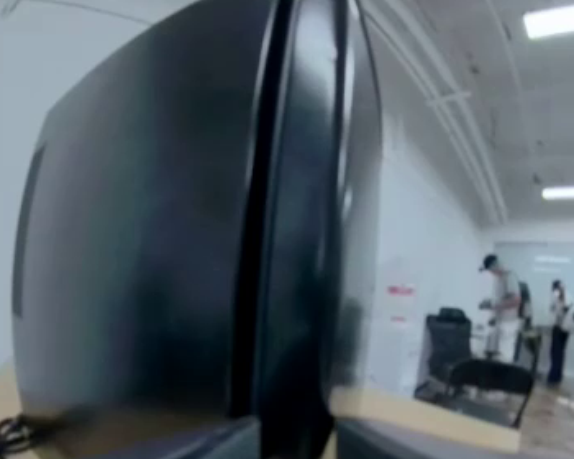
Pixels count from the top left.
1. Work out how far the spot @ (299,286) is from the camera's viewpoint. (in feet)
0.3 ft
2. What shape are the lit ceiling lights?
They look like flat rectangular panels.
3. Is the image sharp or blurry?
Blurry and soft overall.
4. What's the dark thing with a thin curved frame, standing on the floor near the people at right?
It's a black chair.
